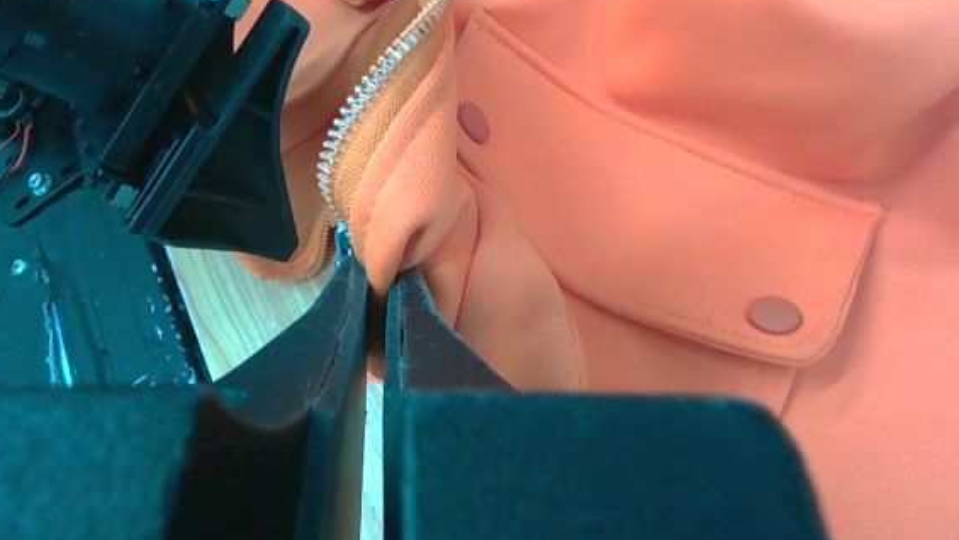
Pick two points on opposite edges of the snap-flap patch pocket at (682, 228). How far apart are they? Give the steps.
Physical span ≈ 13.1 cm
Endpoints: (487, 132), (848, 310)
Apparent span = √((848 - 487)² + (310 - 132)²) = 402 px
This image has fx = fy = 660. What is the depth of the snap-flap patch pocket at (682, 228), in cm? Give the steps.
Depth = focal length × physical span / apparent span = 660 × 13.1 / 402 = 21.5 cm
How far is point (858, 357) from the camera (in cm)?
20.0
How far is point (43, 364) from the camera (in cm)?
34.7
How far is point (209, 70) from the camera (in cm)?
23.6
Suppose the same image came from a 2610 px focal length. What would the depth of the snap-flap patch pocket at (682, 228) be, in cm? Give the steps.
Depth = focal length × physical span / apparent span = 2610 × 13.1 / 402 = 85.1 cm
